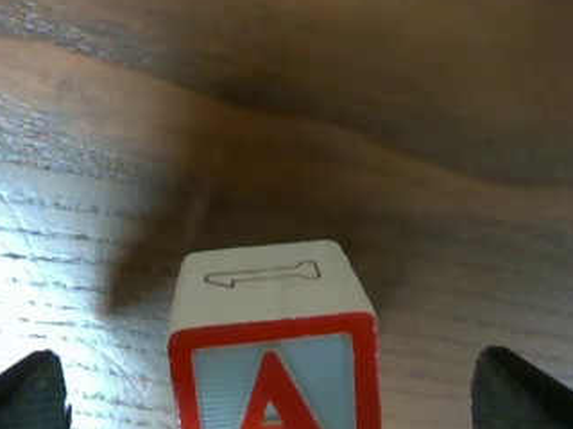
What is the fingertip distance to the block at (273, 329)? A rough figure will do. 2 cm
